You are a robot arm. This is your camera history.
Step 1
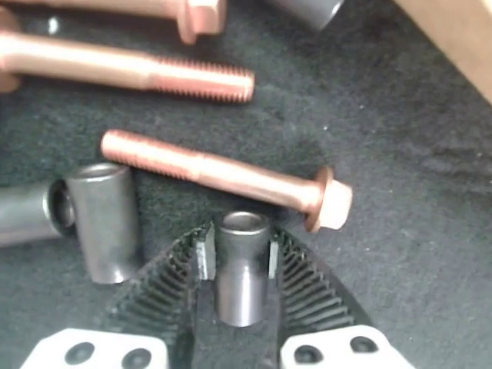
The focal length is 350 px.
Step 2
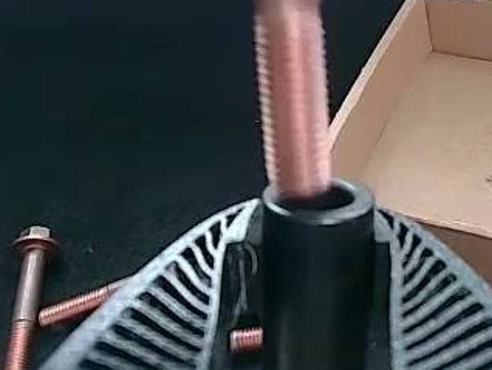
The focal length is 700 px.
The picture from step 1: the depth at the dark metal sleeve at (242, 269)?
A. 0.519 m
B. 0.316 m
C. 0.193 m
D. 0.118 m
D
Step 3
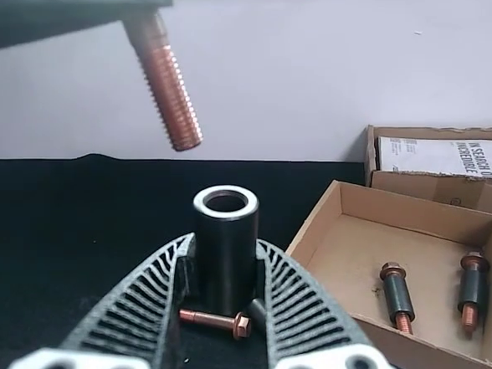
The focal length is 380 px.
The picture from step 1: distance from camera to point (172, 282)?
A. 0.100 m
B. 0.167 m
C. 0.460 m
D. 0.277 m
A
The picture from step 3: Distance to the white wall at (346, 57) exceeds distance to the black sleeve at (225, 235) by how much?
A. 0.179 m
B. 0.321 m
B
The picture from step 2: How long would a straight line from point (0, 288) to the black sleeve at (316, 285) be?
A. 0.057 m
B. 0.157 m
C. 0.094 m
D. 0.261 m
D
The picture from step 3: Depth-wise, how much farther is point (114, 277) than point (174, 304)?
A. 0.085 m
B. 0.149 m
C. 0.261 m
C
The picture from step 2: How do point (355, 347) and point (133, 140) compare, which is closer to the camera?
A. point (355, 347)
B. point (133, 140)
A
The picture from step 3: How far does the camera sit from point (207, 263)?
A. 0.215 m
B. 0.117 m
B
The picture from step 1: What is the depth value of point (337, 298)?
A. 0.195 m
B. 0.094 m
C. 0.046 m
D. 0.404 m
B
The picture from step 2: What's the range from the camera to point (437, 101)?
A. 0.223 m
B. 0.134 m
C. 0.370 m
C
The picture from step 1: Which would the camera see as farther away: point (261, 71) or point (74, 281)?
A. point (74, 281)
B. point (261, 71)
A
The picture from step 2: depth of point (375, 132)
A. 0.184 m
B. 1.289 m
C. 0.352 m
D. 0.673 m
C
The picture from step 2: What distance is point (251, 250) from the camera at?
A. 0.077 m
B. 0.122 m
B
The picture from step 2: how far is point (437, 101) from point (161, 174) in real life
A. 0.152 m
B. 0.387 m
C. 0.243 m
A
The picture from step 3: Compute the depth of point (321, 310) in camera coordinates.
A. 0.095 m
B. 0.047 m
A
